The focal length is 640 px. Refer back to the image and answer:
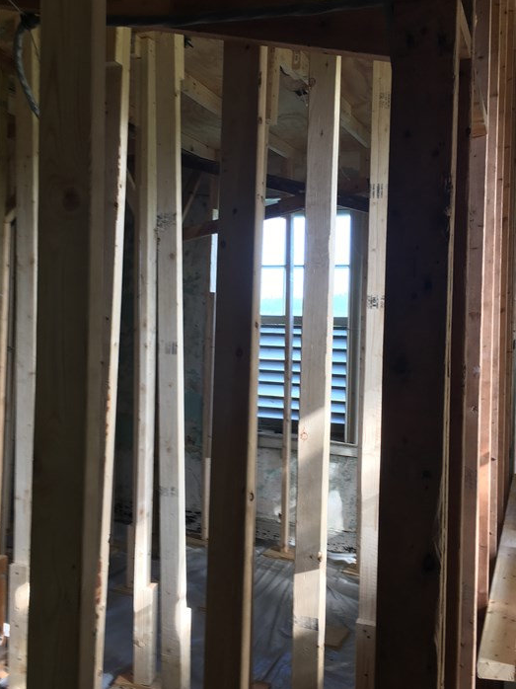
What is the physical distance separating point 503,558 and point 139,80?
2.47 m

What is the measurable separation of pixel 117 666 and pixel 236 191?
2671 mm

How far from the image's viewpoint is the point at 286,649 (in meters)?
3.48

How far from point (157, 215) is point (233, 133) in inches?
42.2

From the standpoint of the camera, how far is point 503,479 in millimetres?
3177

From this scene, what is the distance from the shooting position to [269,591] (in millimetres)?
4115

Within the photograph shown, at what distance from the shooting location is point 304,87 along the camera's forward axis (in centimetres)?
383

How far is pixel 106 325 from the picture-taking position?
7.84 ft

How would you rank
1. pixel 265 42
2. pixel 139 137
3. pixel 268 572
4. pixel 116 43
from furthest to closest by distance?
pixel 268 572, pixel 139 137, pixel 116 43, pixel 265 42

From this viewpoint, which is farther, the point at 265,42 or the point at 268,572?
the point at 268,572

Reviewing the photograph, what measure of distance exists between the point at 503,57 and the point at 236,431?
2.24 m

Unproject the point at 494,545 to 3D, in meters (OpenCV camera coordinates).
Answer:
(0.96, 0.81, 2.60)

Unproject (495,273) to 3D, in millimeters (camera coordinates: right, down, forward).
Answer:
(915, -272, 2458)

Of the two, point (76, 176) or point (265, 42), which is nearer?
point (76, 176)

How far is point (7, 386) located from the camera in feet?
15.5

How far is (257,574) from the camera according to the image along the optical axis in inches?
174

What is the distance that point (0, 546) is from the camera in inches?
147

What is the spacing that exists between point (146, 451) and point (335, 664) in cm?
155

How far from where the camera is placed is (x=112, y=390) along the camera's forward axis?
94.7 inches

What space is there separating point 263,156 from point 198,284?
157 inches

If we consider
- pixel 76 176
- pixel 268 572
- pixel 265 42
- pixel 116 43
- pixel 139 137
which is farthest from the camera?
pixel 268 572

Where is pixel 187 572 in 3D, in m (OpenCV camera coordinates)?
(-0.50, 1.61, 4.55)

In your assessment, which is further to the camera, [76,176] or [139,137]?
[139,137]
